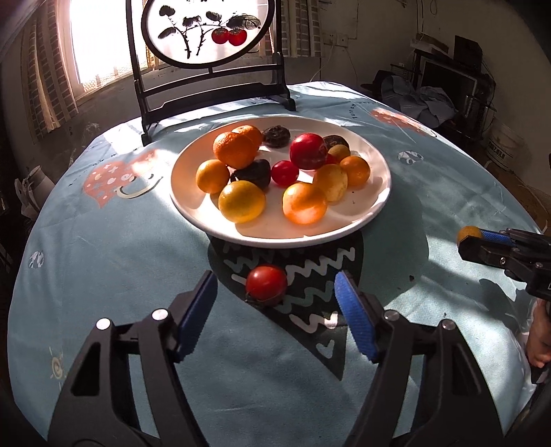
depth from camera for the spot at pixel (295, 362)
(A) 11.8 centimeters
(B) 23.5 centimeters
(A)

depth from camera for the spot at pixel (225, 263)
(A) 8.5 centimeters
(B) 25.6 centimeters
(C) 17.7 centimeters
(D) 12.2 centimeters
(C)

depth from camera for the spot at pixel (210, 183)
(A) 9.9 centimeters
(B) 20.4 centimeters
(B)

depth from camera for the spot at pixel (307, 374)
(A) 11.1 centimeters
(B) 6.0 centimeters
(A)

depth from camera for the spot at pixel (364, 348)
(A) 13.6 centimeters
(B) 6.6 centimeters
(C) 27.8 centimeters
(B)

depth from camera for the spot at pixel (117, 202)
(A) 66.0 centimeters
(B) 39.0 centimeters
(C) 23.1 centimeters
(C)

